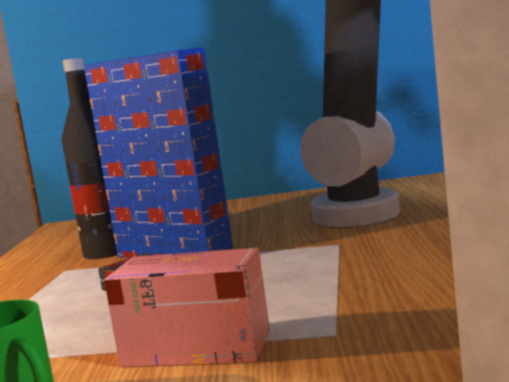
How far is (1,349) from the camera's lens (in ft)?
1.860

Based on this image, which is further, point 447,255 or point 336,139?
point 336,139

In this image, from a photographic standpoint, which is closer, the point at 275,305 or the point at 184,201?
the point at 275,305

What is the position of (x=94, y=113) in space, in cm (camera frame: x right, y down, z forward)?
(-23.3, -11.3, 103.5)

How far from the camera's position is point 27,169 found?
2306 millimetres

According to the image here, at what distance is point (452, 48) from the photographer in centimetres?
48.2

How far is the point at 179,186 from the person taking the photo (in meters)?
0.969

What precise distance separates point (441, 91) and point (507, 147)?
0.060m

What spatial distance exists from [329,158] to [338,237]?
0.399 ft

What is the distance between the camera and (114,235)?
107.0cm

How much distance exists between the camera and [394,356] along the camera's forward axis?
24.18 inches

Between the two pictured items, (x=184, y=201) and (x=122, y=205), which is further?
(x=122, y=205)

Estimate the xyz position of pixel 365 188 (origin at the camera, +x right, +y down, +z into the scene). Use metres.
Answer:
(0.168, -0.004, 1.075)

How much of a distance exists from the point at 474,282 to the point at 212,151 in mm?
522

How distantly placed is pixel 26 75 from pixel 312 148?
63.4cm

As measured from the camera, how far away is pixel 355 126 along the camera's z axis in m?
1.038

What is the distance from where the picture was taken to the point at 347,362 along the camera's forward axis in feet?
2.016
